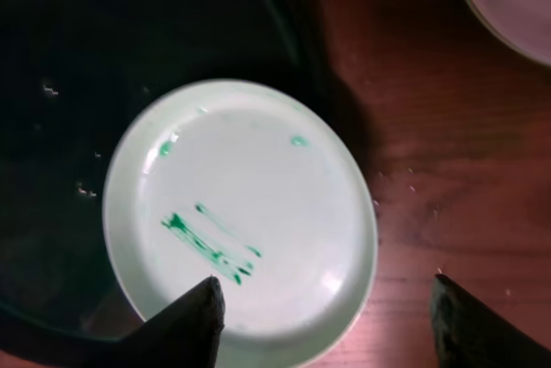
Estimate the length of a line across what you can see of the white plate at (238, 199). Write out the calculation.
Actual size: about 18.4 cm
Edge pixels: (119, 146), (365, 301)
Apparent size = sqrt((365 - 119)^2 + (301 - 146)^2) = 291 px
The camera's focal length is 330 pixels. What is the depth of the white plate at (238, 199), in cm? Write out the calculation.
Depth = focal length * actual size / apparent size = 330 * 18.4 / 291 = 20.9 cm
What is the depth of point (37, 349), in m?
0.280
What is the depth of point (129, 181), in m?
0.225
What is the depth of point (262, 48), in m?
0.215
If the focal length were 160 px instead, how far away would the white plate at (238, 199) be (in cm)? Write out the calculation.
Depth = focal length * actual size / apparent size = 160 * 18.4 / 291 = 10.1 cm
